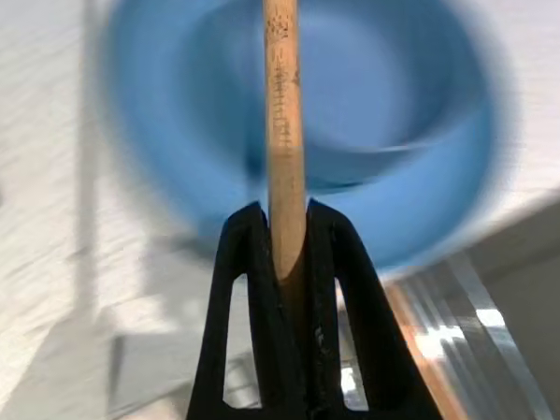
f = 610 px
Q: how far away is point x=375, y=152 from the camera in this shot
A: about 28.0 centimetres
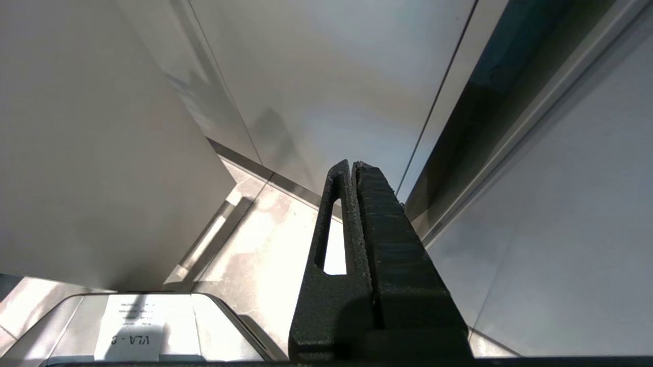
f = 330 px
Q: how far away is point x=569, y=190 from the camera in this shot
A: about 23.5 centimetres
